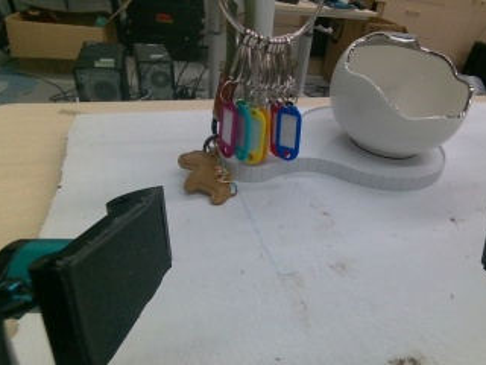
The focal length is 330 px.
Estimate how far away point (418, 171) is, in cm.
32.3
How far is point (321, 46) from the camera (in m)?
2.56
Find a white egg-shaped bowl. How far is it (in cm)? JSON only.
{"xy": [401, 93], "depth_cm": 37.8}
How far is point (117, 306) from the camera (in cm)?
6.6
